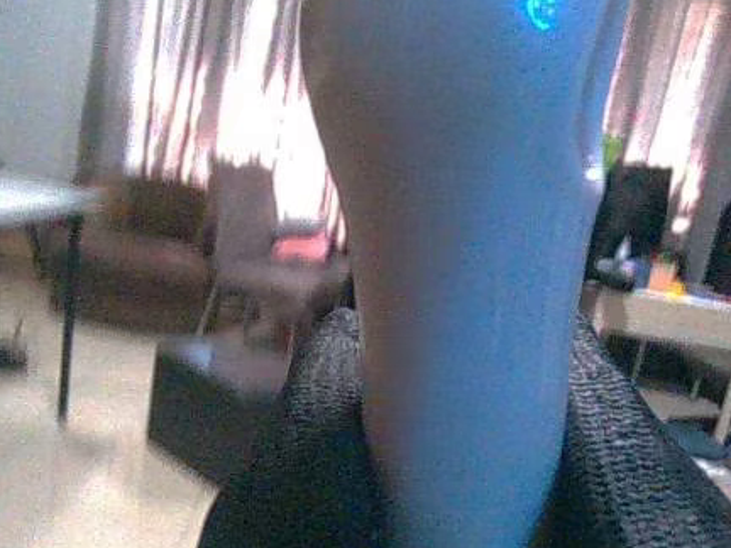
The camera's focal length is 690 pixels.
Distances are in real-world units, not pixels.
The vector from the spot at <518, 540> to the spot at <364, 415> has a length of 0.018 m.
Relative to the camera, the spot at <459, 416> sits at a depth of 0.059 m.
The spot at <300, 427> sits 0.065 m from the camera.
